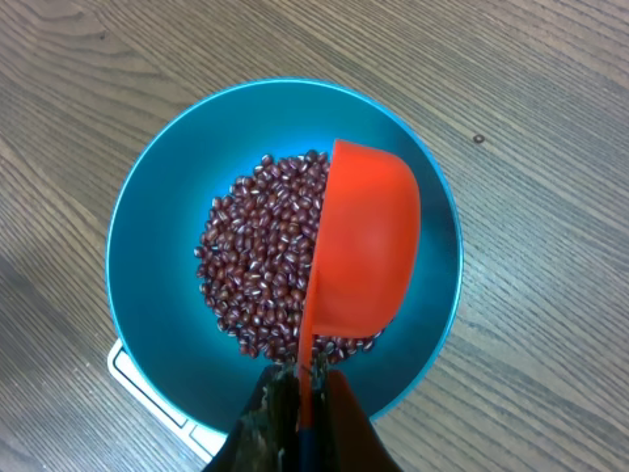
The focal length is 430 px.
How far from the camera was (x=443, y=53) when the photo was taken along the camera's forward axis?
0.292 metres

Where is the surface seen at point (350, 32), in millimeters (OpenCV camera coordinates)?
(26, -147, 305)

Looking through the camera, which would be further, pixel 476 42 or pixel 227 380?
pixel 476 42

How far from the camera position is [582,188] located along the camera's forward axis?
268 mm

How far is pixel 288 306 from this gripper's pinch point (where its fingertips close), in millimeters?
142

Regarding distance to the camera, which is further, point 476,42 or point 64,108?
point 64,108

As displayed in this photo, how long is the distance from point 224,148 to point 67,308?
0.622ft

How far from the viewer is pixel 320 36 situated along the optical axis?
309mm

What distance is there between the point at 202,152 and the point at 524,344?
226mm

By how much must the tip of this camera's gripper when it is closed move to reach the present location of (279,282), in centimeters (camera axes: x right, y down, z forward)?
(-1.9, -0.9, 14.0)

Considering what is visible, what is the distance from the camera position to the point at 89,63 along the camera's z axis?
339 mm

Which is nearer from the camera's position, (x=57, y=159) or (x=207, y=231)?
(x=207, y=231)

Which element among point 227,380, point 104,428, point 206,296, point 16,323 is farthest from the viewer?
point 16,323

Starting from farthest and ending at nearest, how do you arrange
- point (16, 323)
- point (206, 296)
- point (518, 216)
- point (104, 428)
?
point (16, 323) > point (104, 428) > point (518, 216) > point (206, 296)

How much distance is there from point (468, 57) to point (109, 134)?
0.272 meters

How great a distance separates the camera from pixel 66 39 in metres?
0.345

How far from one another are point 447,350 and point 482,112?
6.28 inches

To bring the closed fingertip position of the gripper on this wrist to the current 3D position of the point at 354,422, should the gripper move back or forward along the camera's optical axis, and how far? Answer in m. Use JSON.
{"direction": "back", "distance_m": 0.028}

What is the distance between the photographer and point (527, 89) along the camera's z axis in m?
0.280

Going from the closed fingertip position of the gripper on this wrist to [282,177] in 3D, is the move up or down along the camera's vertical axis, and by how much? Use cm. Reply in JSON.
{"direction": "up", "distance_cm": 6.8}

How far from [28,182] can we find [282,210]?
0.232 metres

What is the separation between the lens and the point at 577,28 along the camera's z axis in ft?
0.915

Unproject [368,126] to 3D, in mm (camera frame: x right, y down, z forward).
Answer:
(26, -53, 206)

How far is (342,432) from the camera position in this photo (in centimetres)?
6.4

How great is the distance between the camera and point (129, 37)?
336 millimetres

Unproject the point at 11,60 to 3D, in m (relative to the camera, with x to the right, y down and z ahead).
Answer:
(-0.254, -0.146, 0.353)

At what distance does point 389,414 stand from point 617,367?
0.462 feet
